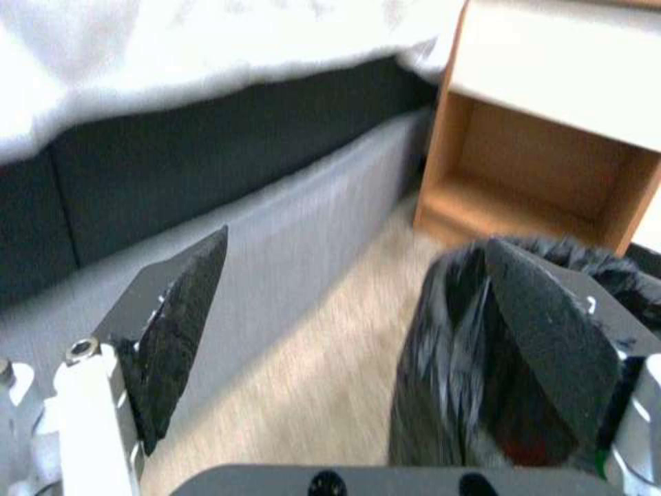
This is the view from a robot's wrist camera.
Comparing the spot at pixel (617, 244) with the spot at pixel (543, 207), the object at greater depth is the spot at pixel (543, 207).
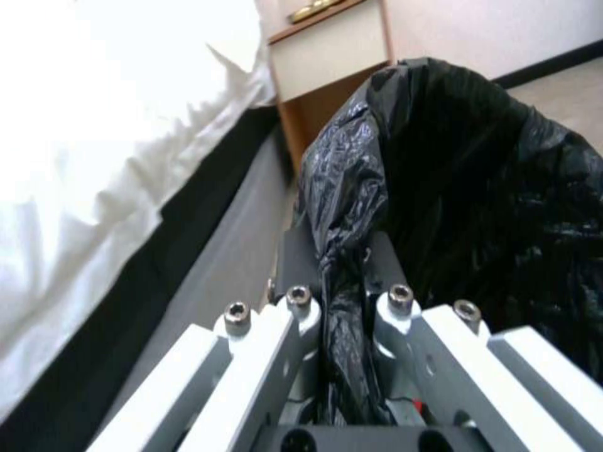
Comparing the spot at pixel (292, 318) with the spot at pixel (90, 194), the object at greater depth is the spot at pixel (90, 194).
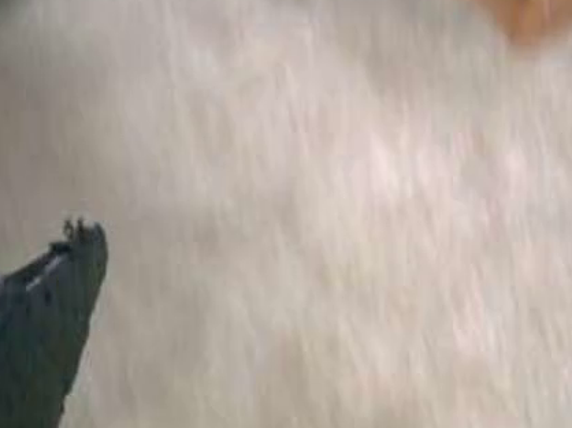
Comparing the spot at pixel (262, 51) with the spot at pixel (509, 328), the object at greater depth is the spot at pixel (262, 51).
